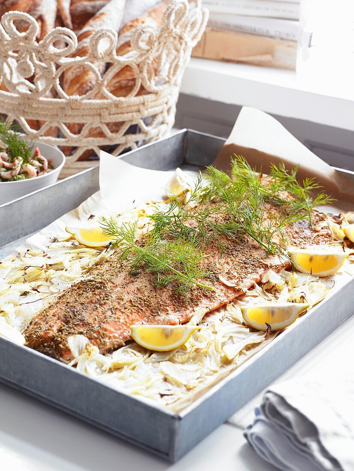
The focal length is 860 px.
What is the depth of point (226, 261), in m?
1.05
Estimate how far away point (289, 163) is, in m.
1.32
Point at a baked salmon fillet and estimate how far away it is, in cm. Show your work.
Pixel: (150, 300)
Opposite edges: (25, 335), (329, 236)
Size in pixels = √((329 - 25)² + (335 - 236)²) = 320 px
Physical size ≈ 36.0 cm
Depth = focal length × physical size / size in pixels = 860 × 36.0 / 320 = 96.8 cm
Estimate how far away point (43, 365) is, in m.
0.83
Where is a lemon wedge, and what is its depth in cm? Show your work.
Pixel: (162, 336)
Opposite edges: (132, 337), (199, 328)
Size in pixels = √((199 - 132)² + (337 - 328)²) = 68 px
Physical size ≈ 7.2 cm
Depth = focal length × physical size / size in pixels = 860 × 7.2 / 68 = 91.1 cm
